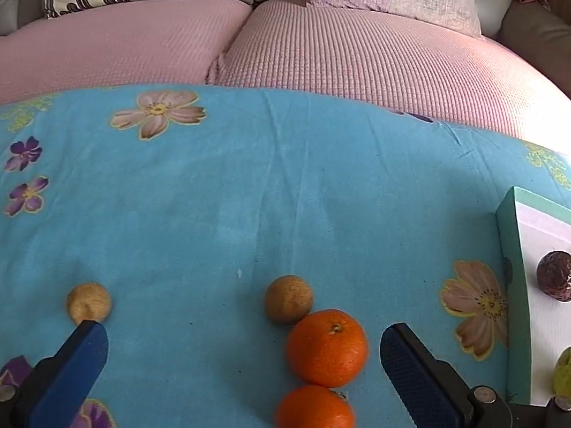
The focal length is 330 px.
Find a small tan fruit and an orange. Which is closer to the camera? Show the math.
Small tan fruit: at (287, 294), depth ≈ 16.1 cm
Orange: at (326, 345), depth ≈ 13.4 cm
Depths: 13.4 < 16.1
Closer: orange
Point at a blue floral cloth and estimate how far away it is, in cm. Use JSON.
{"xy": [180, 198], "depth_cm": 22.3}
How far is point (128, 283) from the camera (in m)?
0.18
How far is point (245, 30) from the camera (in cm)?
52.0
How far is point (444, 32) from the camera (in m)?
0.46
